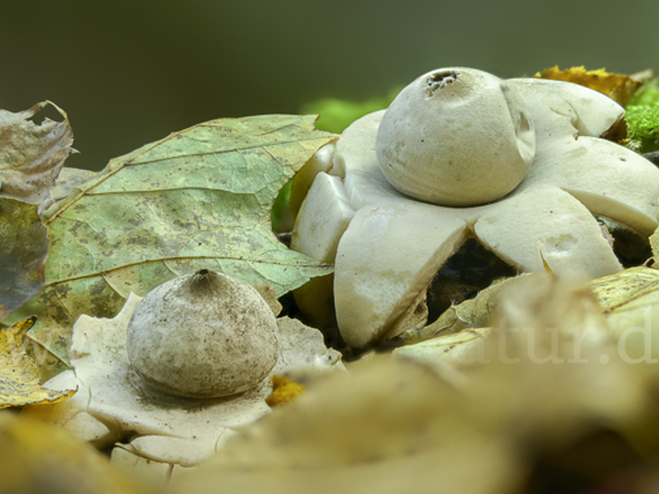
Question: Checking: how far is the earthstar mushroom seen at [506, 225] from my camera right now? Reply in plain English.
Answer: Along the camera's viewing axis, the earthstar mushroom seen at [506, 225] is 0.121 meters out.

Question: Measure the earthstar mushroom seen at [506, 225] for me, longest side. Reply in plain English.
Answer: The estimate for the length of the earthstar mushroom seen at [506, 225] is 0.055 meters.

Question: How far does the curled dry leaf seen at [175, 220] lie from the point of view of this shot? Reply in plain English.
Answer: From where the picture was taken, the curled dry leaf seen at [175, 220] is about 0.128 meters away.

